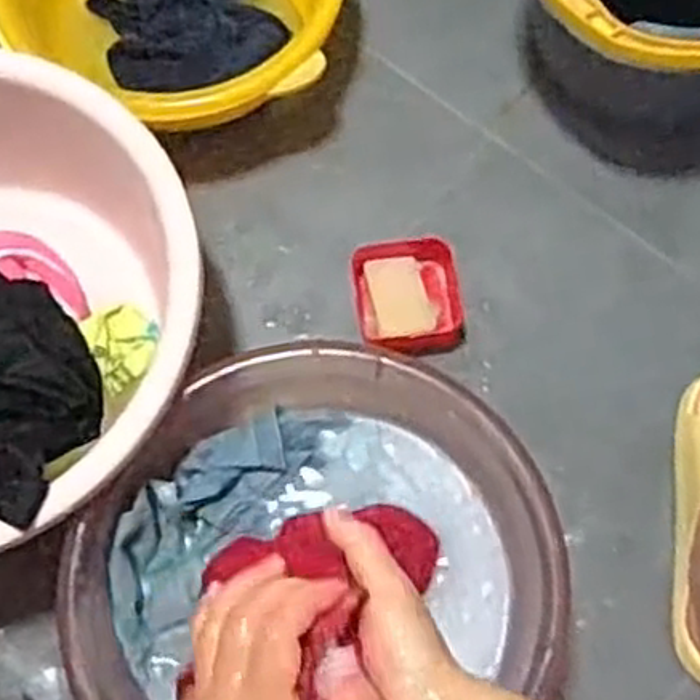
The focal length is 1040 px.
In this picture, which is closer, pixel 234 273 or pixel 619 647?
pixel 619 647

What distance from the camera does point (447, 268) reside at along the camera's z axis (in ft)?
2.903

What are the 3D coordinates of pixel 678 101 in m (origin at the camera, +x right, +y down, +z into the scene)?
(0.294, -0.222, 0.918)

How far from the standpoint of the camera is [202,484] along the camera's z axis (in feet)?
2.546

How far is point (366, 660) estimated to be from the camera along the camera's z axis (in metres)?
0.451

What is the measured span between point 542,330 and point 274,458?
265mm

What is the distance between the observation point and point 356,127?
0.947 metres

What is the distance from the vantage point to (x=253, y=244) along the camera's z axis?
916 mm

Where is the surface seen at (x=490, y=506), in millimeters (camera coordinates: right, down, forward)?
(106, 117, 771)

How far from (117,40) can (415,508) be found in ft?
1.660

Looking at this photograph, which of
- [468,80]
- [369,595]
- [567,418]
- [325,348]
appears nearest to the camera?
[369,595]

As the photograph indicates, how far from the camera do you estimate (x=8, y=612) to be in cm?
84.6

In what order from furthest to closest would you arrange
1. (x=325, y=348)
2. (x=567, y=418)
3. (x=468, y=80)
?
1. (x=468, y=80)
2. (x=567, y=418)
3. (x=325, y=348)

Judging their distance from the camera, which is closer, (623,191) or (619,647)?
(619,647)

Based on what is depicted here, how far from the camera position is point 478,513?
78.1 centimetres

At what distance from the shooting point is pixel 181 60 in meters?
0.956

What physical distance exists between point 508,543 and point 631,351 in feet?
0.780

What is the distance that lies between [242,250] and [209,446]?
0.200m

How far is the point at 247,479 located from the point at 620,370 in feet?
1.113

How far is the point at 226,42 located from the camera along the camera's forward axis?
95.9 centimetres

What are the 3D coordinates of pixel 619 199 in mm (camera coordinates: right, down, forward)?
(245, -137, 936)

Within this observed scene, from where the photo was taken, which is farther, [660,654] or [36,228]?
[36,228]

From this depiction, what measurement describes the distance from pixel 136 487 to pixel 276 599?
341 millimetres
